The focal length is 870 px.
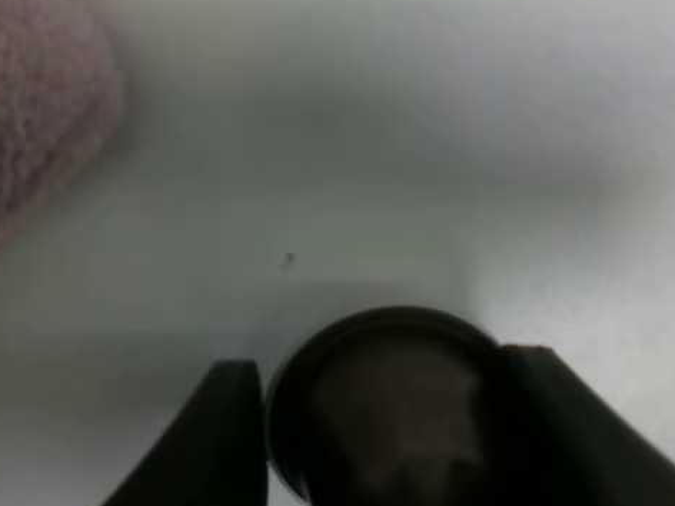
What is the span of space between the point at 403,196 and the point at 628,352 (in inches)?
1.78

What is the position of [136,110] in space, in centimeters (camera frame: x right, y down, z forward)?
(-3.0, -2.1, 12.7)

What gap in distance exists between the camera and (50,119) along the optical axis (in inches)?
3.85

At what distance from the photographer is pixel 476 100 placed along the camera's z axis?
0.133m

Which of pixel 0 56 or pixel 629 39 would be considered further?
pixel 629 39

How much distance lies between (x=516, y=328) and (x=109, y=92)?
73 mm

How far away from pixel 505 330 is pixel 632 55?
47 millimetres

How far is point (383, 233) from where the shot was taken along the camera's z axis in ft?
0.444

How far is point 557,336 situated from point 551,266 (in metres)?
0.012

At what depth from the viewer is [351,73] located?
0.130 m

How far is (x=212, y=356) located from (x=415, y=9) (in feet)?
0.201

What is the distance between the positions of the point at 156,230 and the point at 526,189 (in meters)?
0.057

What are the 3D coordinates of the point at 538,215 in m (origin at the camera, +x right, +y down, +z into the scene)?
(0.031, -0.006, 0.138)

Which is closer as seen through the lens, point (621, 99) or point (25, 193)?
point (25, 193)

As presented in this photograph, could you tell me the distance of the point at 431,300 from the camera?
13.9 cm

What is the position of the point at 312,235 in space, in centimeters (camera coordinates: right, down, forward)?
(-0.4, -0.3, 13.4)

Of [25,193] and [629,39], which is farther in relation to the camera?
[629,39]

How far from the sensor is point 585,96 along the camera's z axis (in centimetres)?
13.4

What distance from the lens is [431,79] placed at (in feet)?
0.431

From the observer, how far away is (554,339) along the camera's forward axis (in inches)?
5.61

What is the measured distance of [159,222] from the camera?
131 mm
